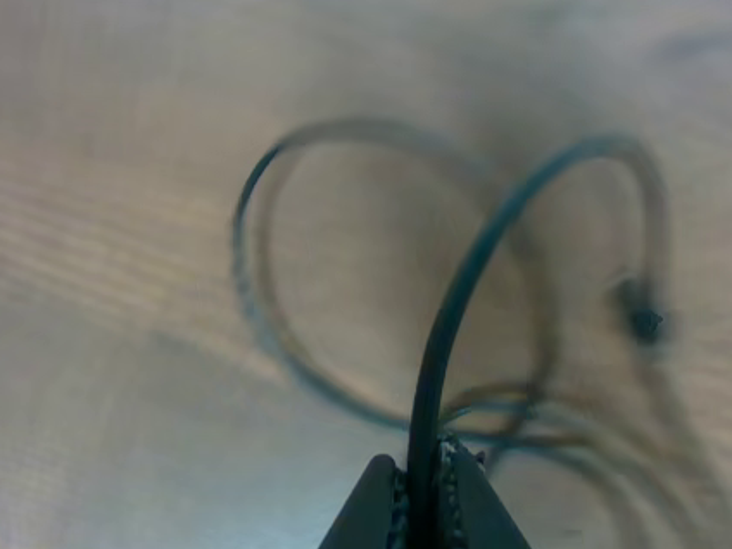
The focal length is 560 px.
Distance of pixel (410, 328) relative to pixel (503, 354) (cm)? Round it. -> ~5 cm
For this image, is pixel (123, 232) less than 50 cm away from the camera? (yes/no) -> yes
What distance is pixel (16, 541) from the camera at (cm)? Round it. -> ~27 cm
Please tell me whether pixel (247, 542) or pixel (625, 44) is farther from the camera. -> pixel (625, 44)
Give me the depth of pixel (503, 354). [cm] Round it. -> ~28 cm
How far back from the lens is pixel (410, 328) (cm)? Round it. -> ~29 cm
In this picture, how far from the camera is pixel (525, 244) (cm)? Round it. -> ~29 cm
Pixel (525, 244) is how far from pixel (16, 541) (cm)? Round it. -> ~28 cm
